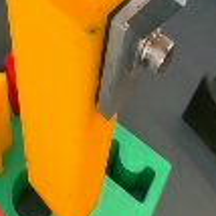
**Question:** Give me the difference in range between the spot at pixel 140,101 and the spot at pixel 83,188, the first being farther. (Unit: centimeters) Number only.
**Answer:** 30.7

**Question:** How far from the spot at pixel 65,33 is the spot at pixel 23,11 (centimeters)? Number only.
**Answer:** 2.7

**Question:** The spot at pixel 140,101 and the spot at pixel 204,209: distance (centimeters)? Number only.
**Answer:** 14.2

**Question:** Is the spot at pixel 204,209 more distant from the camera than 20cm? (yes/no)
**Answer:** yes

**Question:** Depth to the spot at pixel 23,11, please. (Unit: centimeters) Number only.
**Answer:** 13.1

